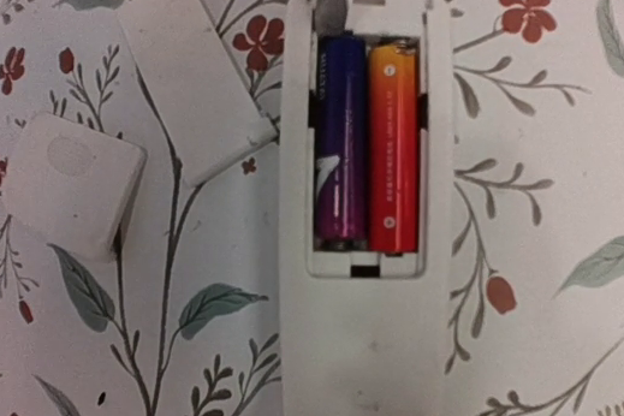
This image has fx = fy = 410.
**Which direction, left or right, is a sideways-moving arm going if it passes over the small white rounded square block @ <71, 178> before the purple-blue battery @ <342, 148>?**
right

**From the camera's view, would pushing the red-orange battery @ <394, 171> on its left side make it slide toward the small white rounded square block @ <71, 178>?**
no

